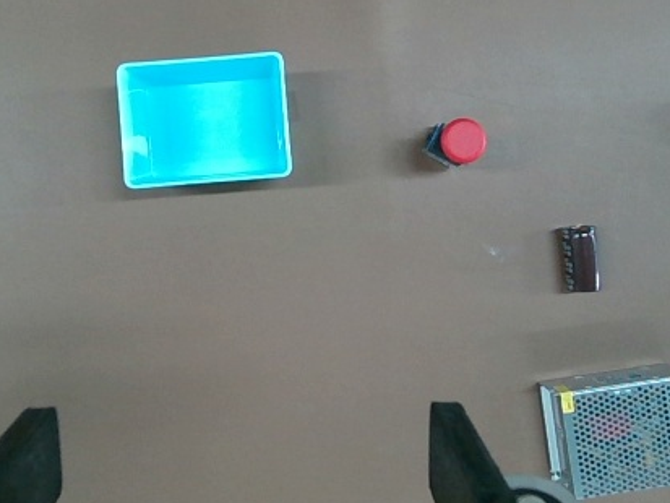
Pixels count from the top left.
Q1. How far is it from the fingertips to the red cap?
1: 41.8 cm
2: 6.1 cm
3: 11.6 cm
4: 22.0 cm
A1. 1

